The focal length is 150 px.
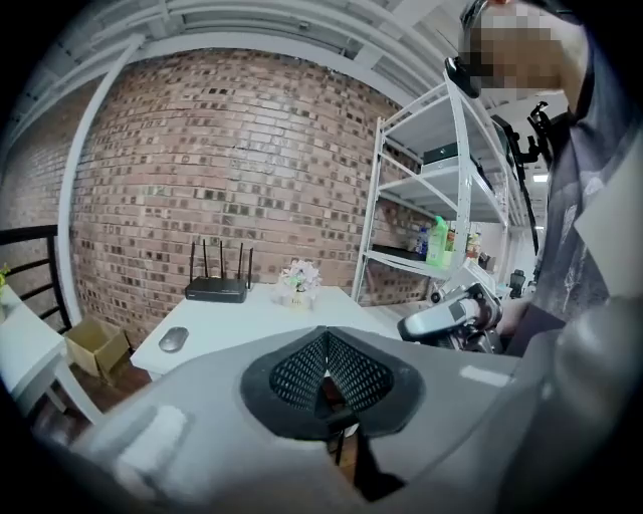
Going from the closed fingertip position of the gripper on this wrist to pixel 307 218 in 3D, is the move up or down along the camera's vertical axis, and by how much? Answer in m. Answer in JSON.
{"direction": "up", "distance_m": 0.246}

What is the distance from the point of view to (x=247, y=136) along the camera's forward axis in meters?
0.660

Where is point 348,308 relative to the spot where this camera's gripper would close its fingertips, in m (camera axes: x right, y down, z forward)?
(0.103, 0.214, 0.574)

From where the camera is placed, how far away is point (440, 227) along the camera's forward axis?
0.569 m

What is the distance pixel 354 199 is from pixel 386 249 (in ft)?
1.225

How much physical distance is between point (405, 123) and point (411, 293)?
4.390ft

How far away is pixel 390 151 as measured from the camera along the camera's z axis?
3.123 ft

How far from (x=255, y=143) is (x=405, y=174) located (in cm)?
106.9

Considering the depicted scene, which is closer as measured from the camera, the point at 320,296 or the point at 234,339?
the point at 234,339

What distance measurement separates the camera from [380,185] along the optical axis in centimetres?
96.1

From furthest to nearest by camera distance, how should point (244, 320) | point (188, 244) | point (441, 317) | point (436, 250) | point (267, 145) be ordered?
1. point (267, 145)
2. point (188, 244)
3. point (436, 250)
4. point (244, 320)
5. point (441, 317)

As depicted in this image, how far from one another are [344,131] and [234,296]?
1.123 meters

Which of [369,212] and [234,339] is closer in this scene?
[234,339]

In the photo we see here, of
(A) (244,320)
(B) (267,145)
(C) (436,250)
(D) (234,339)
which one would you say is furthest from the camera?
(B) (267,145)

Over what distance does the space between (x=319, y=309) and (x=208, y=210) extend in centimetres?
74.8

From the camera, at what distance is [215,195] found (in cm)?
66.3

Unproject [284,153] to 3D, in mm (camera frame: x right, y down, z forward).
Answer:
(-222, -554, 745)

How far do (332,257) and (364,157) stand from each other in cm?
70.8

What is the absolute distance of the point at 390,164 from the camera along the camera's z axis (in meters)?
0.974

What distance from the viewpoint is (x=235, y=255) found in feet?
2.441

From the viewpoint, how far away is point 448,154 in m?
0.483

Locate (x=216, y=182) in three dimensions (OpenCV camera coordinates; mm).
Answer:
(-564, -365, 653)

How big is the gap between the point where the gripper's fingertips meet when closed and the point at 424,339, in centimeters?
10.5

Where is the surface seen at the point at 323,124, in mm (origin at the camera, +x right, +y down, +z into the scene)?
(-10, -794, 783)

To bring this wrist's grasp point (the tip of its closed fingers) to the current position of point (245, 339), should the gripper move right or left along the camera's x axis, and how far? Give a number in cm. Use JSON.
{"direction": "left", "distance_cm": 23.6}

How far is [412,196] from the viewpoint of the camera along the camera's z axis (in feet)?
2.879

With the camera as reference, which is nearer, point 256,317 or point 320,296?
point 256,317
